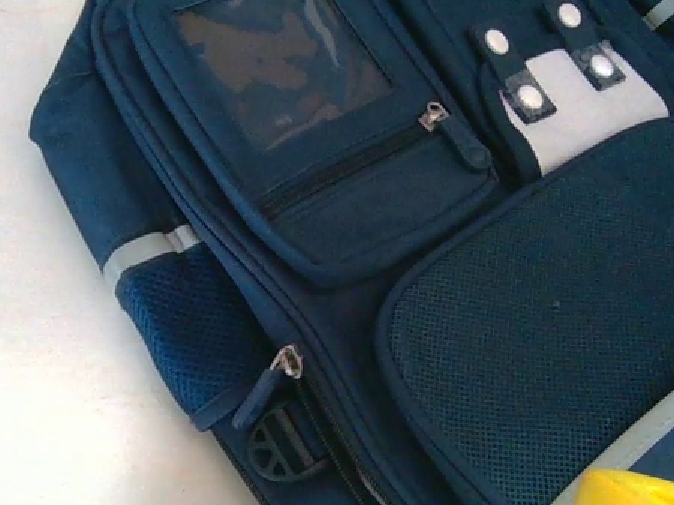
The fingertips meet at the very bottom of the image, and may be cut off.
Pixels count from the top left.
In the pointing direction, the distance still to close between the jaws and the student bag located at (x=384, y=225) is 16.3 cm.
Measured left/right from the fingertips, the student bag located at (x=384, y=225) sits 4.7 cm to the right.
